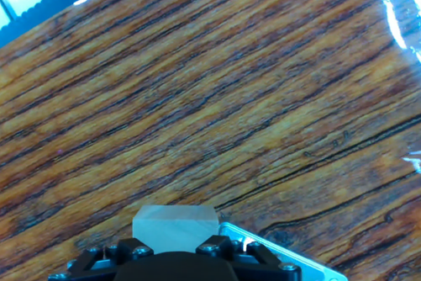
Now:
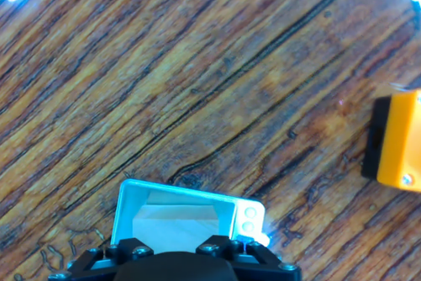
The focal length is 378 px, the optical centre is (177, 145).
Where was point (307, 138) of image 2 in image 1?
[401, 225]
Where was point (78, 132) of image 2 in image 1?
[187, 164]
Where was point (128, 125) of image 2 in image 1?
[235, 170]
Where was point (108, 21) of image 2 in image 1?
[242, 69]
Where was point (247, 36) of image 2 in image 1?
[370, 116]
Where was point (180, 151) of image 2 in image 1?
[279, 206]
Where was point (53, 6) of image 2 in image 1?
[194, 42]
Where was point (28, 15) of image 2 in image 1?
[169, 45]
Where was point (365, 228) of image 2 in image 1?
out of view
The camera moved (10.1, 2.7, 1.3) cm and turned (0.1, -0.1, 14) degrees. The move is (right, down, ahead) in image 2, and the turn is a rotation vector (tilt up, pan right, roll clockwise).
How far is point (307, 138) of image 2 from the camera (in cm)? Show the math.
Same point in image 1: (401, 225)
Lens distortion: small
Without the rotation = (401, 225) rotated by (-0.1, 0.1, -14) degrees = (415, 169)
Shift in x = 415 - 307 = 108 px
Pixels from centre = 415 - 177 = 238 px
Depth = (focal length * move right - pixels from centre * move ahead) / shift = (378 * 10.1 - 238 * 1.3) / 108 = (3817.8 - 309.4) / 108 = 3508.4 / 108 = 32.5 cm
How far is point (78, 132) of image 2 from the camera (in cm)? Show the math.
Same point in image 1: (187, 164)
Lens distortion: small
Without the rotation = (187, 164) rotated by (-0.1, 0.1, -14) degrees = (192, 162)
Shift in x = 192 - 78 = 114 px
Pixels from centre = 192 - 177 = 15 px
Depth = (focal length * move right - pixels from centre * move ahead) / shift = (378 * 10.1 - 15 * 1.3) / 114 = (3817.8 - 19.5) / 114 = 3798.3 / 114 = 33.3 cm
